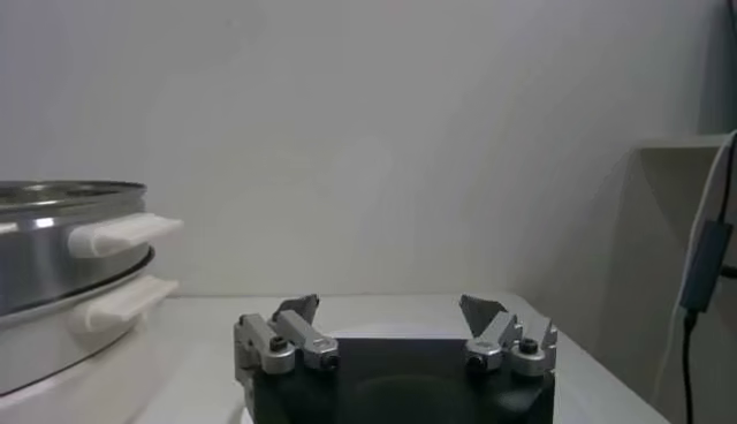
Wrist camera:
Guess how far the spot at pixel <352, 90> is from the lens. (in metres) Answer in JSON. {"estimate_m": 0.625}
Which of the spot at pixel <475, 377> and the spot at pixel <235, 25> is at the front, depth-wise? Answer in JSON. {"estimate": "spot at pixel <475, 377>"}
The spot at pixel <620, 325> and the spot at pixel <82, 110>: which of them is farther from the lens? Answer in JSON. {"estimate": "spot at pixel <620, 325>"}
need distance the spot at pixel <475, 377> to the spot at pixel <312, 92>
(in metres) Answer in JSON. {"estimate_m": 0.565}
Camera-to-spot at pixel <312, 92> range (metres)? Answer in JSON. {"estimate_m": 0.622}
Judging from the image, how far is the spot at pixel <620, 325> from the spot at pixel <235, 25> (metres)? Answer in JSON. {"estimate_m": 0.893}
